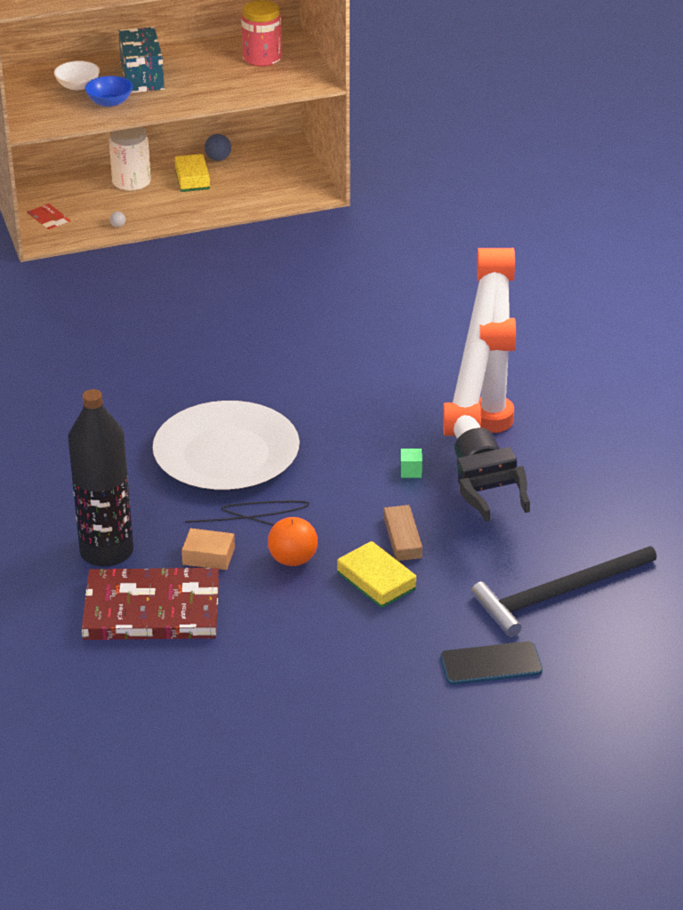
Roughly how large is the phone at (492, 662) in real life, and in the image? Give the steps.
Actual size ≈ 14.7 cm
Edges: (443, 668), (538, 657)
Size in pixels = √((538 − 443)² + (668 − 657)²) = 96 px
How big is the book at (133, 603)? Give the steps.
Actual size ≈ 20.7 cm
Edges: (84, 604), (217, 603)
Size in pixels = √((217 − 84)² + (604 − 603)²) = 133 px
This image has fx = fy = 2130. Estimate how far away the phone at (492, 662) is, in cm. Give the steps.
Distance = focal length × actual size ÷ size in pixels = 2130 × 14.7 ÷ 96 = 326.2 cm
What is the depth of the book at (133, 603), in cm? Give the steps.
Distance = focal length × actual size ÷ size in pixels = 2130 × 20.7 ÷ 133 = 331.5 cm
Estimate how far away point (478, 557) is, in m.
3.45
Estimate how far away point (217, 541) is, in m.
3.44
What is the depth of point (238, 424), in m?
3.73
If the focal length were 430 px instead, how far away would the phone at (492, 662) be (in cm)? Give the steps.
Distance = focal length × actual size ÷ size in pixels = 430 × 14.7 ÷ 96 = 65.8 cm
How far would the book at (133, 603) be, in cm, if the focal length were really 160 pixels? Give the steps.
Distance = focal length × actual size ÷ size in pixels = 160 × 20.7 ÷ 133 = 24.9 cm
